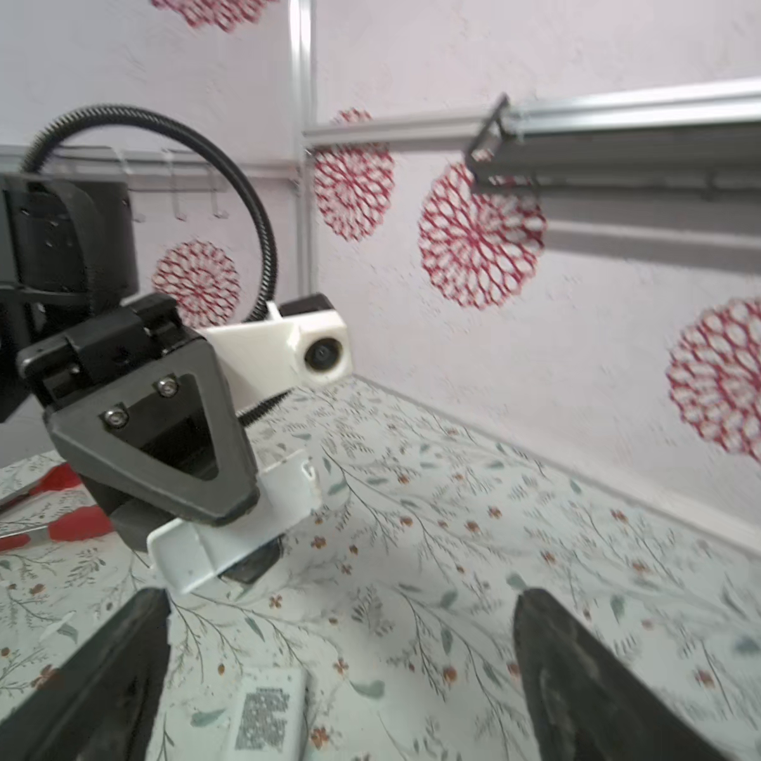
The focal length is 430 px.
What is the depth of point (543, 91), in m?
0.53
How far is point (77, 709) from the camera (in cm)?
6.3
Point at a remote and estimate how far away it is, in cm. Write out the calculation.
Location: (270, 701)
Edges: (232, 713), (303, 714)
Size in pixels = sqrt((303 - 232)^2 + (714 - 713)^2) = 71 px
Physical size ≈ 5.0 cm
Depth = focal length * physical size / size in pixels = 430 * 5.0 / 71 = 30.3 cm
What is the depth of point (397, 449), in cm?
62.3
